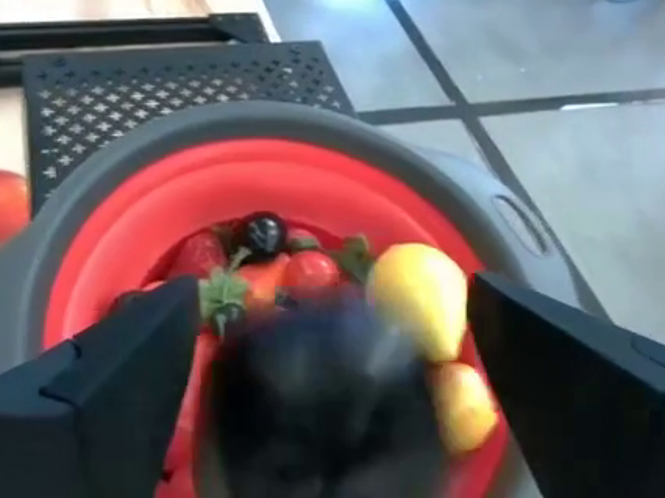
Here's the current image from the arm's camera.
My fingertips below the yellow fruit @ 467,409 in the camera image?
no
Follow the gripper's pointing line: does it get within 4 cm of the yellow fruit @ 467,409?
no
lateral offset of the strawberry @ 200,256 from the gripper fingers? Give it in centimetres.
left: 5.5 cm
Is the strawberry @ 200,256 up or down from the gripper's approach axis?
down
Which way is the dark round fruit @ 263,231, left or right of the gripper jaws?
left
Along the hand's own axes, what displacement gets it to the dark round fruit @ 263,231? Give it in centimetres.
left: 2.6 cm, then down: 3.4 cm, then forward: 12.0 cm
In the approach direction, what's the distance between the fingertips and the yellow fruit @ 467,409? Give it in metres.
about 0.052 m
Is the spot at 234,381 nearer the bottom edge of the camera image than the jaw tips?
yes
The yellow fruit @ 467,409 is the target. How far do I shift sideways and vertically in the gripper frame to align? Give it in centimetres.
right: 5.2 cm, then down: 7.6 cm
